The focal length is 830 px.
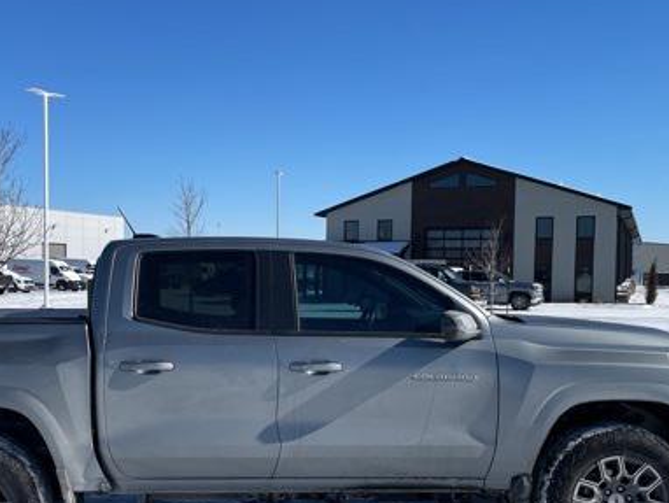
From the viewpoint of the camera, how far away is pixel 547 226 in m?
50.2

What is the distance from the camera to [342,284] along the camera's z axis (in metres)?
4.61

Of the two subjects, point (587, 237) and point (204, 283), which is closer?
point (204, 283)

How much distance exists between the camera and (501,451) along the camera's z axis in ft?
14.8

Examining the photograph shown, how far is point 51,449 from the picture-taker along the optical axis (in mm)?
4194

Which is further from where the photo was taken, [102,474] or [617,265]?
[617,265]

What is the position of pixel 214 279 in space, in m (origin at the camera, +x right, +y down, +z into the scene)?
(-0.66, 0.15, 4.55)

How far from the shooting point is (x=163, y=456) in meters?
4.27

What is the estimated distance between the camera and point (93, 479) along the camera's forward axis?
4.27m

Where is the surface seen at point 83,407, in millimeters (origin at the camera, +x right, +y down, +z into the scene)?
(-1318, 816, 4222)

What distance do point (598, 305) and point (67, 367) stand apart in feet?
149

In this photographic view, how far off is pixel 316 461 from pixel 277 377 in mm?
500

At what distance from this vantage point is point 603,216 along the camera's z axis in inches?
1947

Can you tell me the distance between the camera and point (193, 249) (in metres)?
4.62

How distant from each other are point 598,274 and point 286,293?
156 feet

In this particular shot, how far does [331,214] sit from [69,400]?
50686 millimetres

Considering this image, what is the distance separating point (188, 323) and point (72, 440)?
0.87 metres

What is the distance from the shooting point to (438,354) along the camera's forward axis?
4.48 metres

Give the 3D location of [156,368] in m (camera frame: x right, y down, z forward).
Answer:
(-0.93, 0.61, 4.25)

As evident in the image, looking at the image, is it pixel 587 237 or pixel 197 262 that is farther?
pixel 587 237

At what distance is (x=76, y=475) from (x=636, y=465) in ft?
9.92
